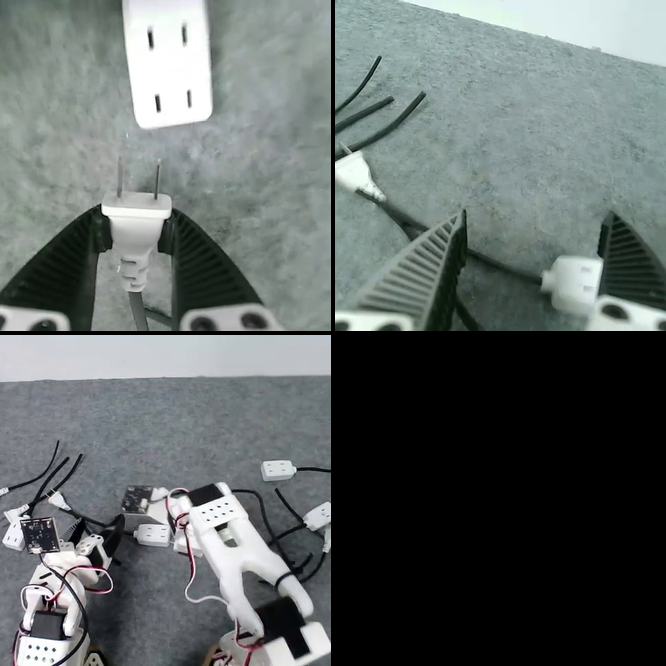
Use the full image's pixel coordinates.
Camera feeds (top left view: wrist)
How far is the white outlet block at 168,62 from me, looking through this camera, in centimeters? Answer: 11.8 cm
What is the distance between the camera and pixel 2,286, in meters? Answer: 0.175 m
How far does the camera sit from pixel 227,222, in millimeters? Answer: 173 mm
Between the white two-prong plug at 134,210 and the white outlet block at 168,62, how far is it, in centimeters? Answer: 5.8 cm
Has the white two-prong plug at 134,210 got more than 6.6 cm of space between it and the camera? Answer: Yes
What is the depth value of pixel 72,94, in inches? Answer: 5.4 in
